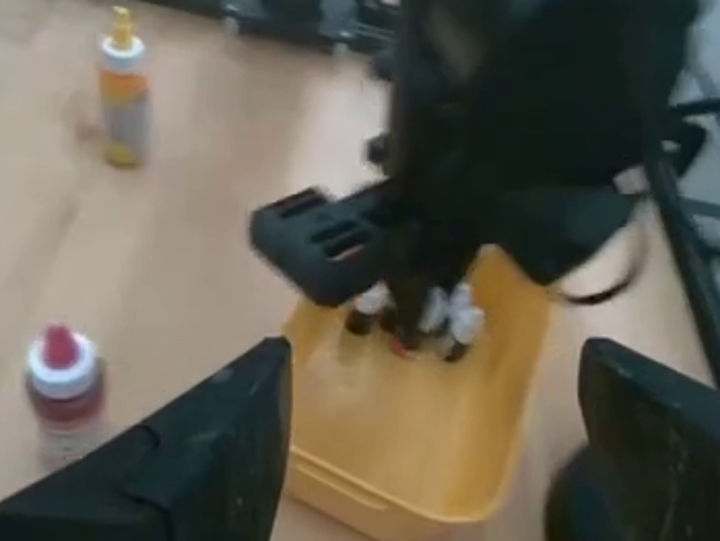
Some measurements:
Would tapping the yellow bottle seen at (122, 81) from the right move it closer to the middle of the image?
no

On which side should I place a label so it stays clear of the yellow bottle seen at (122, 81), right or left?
right

